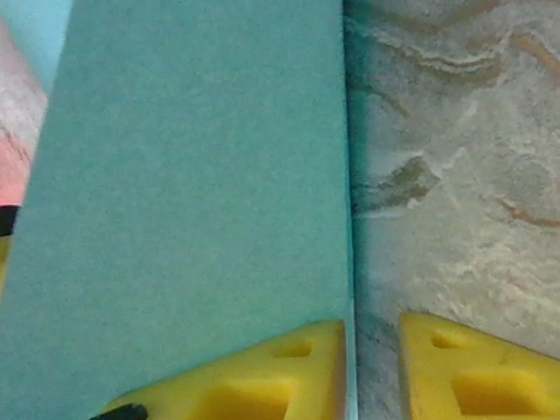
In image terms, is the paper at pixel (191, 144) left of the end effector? Yep.
